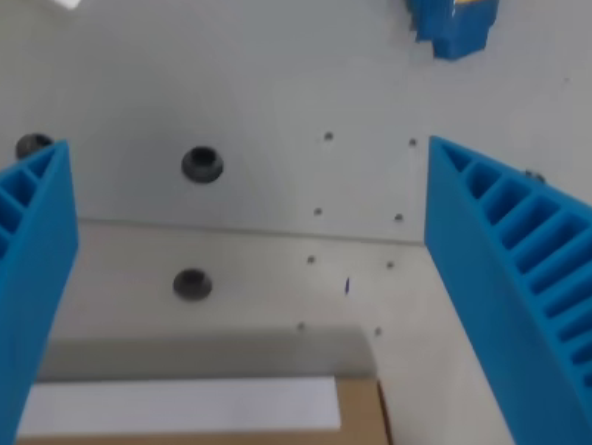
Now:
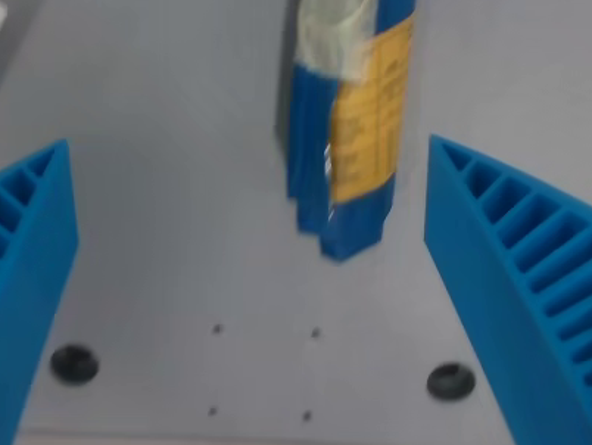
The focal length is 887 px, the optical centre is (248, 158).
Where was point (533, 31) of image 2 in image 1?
out of view
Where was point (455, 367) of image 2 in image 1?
[530, 176]
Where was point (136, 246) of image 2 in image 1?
[265, 58]
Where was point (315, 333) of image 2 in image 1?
[413, 142]
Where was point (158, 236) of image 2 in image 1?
[285, 49]
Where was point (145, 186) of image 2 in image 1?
[278, 1]
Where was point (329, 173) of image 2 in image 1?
out of view
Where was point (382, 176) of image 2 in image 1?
out of view
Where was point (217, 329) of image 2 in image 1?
[326, 136]
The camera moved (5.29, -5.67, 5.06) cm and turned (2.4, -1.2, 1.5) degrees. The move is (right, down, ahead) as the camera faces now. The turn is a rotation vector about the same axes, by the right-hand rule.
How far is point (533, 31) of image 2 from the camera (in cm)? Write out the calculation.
In image 1: out of view, so can't triangulate
Depth ~ 28.2 cm
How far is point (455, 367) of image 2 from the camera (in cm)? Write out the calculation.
In image 1: (530, 176)
Lens distortion: small
Without the rotation = (530, 176) rotated by (-2.4, 1.2, -1.5) degrees = (552, 206)
Shift in y = 206 - 367 = -161 px
Pixels from centre = 206 - 158 = 48 px
Depth = (focal length * move down - pixels from centre * move ahead) / shift = (887 * (-5.67) - 48 * 5.06) / (-161) = (-5029.29 - 242.88) / (-161) = -5272.17 / (-161) = 32.7 cm
